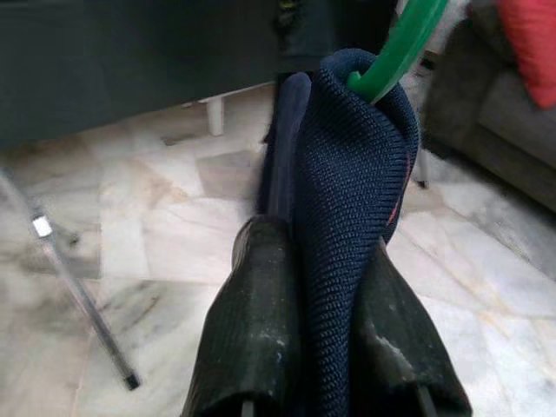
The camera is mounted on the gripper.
<question>Distance of the navy garment near x=351, y=218 from the lens?</question>
<answer>The camera is 6.2cm from the navy garment near x=351, y=218.</answer>
<question>Is the separation between point x=426, y=271 and the camera under 220cm?</question>
<answer>yes</answer>
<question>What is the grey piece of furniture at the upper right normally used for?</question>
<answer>Sitting on</answer>
<question>How far is point x=420, y=272 from where the picture was taken?</question>
<answer>Its depth is about 96.5cm.</answer>
<question>What depth does the camera see point x=89, y=102 at?</question>
<answer>85.9cm or so.</answer>
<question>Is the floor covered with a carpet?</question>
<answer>No, the floor is hard and has a marble look.</answer>
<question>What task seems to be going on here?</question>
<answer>The gripper seems to be handling a piece of navy fabric that has a curved green object tucked into it, perhaps a hanger.</answer>
